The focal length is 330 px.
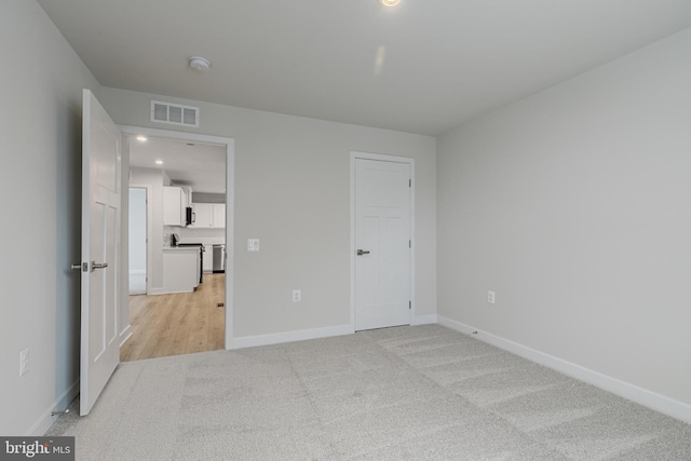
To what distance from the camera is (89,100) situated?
6.77 feet

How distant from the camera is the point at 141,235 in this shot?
9.25 meters

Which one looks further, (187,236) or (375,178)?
(187,236)

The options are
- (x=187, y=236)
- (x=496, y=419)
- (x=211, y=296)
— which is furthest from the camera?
(x=187, y=236)

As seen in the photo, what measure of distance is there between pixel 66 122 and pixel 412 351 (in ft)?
10.9

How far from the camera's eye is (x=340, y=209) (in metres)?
3.77

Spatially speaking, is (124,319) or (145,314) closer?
(124,319)

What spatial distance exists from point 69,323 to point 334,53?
8.64 feet

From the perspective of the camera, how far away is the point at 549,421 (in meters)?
1.99

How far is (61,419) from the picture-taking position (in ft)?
6.59

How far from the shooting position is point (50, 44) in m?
1.98

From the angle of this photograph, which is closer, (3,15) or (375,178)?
(3,15)

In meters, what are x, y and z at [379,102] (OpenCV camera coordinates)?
(0.33, -1.25, 3.16)

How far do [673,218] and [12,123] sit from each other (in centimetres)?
380

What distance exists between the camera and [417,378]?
102 inches

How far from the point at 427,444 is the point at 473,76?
2.64 metres

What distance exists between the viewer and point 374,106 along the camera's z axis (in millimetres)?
3270

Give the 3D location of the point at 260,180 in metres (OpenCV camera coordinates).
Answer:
(-0.88, -0.52, 3.40)

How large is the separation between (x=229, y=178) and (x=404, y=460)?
9.05 feet

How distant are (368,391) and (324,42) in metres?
2.46

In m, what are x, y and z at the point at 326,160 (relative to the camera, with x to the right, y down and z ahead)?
(-0.21, -0.80, 3.70)

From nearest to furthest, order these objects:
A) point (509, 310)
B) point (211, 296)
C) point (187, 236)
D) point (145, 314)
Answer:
1. point (509, 310)
2. point (145, 314)
3. point (211, 296)
4. point (187, 236)

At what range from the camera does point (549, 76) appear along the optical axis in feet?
8.61
